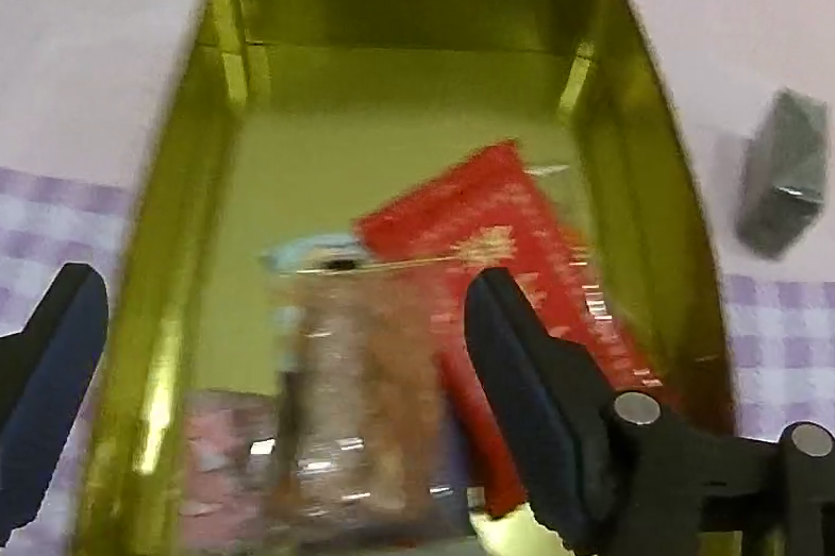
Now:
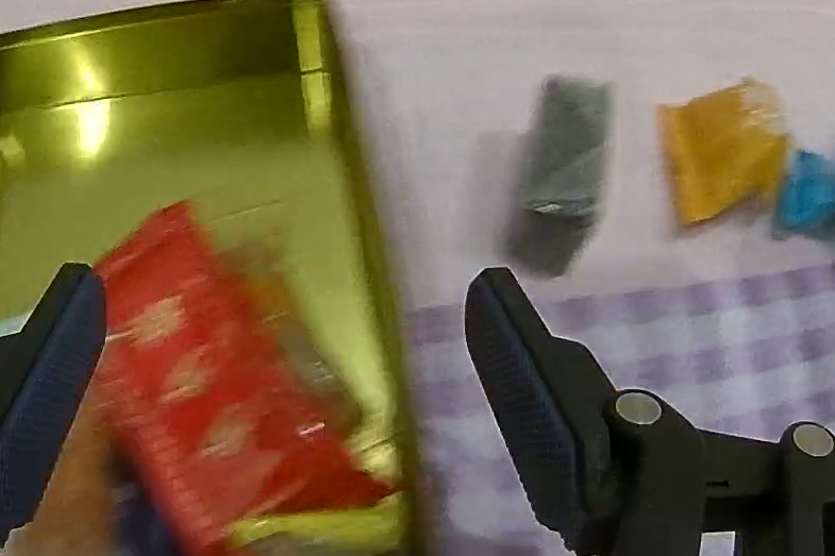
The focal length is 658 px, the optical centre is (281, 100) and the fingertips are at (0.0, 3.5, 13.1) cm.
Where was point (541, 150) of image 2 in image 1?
[777, 149]
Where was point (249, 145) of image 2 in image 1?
[513, 112]
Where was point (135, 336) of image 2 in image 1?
[459, 261]
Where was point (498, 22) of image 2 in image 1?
[723, 41]
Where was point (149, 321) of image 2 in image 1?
[476, 247]
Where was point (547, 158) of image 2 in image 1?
[785, 155]
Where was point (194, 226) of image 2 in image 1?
[522, 166]
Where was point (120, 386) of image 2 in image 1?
[444, 306]
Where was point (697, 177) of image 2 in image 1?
out of view
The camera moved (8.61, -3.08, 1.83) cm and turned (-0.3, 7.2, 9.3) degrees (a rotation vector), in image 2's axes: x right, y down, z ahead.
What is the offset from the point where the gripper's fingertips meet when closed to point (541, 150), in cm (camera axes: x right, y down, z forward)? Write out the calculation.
Match in image 1: (777, 149)
Lens distortion: too large to triangulate
Estimated depth ≈ 21.7 cm
Right of the camera ≈ 9.1 cm
Down from the camera ≈ 1.7 cm
From the fingertips = (right, down, depth) − fingertips = (9.1, 1.7, 21.7) − (0.0, 3.5, 13.1) = (9.1, -1.8, 8.6) cm
Between the fingers? no
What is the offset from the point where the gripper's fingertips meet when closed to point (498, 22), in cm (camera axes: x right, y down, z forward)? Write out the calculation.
Match in image 1: (723, 41)
Lens distortion: too large to triangulate
Estimated depth ≈ 30.6 cm
Right of the camera ≈ 10.5 cm
Down from the camera ≈ -3.8 cm
From the fingertips = (right, down, depth) − fingertips = (10.5, -3.8, 30.6) − (0.0, 3.5, 13.1) = (10.5, -7.3, 17.5) cm
Between the fingers? no
